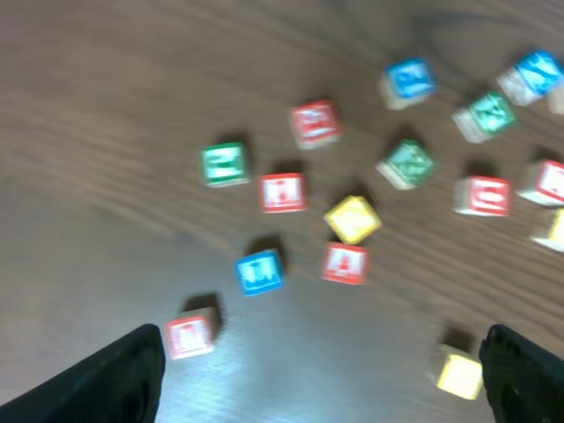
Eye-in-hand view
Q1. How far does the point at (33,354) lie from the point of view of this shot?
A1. 0.349 m

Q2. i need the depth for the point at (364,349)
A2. 0.334 m

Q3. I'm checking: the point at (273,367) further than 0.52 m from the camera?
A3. no

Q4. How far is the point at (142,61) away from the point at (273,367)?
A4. 0.295 m

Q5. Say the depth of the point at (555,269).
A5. 0.327 m

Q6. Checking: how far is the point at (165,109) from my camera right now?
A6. 0.350 m

